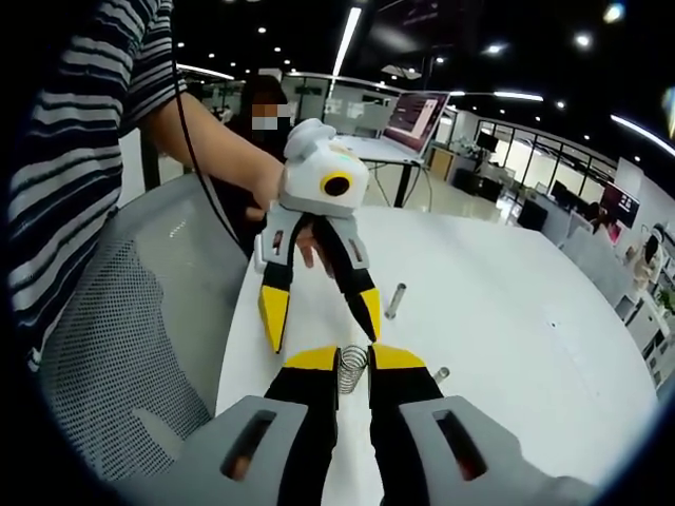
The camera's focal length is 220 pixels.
Between the surface at column 470, row 122 and the surface at column 330, row 60, the object deeper in the scene is the surface at column 470, row 122.
Going straight from the surface at column 232, row 369 to the surface at column 470, row 122 covers 6664 millimetres.
The Euclidean distance from the surface at column 322, row 284 to the surface at column 449, row 226 measures 477 millimetres.
Out of the surface at column 431, row 300 and the surface at column 449, row 226, closest to the camera is the surface at column 431, row 300.
The image puts the surface at column 322, row 284 at a depth of 341 millimetres.
As the crow flies, the surface at column 389, row 77 to the surface at column 431, row 300 is 5814 millimetres.
Of the surface at column 389, row 77 and the surface at column 232, row 369, the shallower in depth is the surface at column 232, row 369.
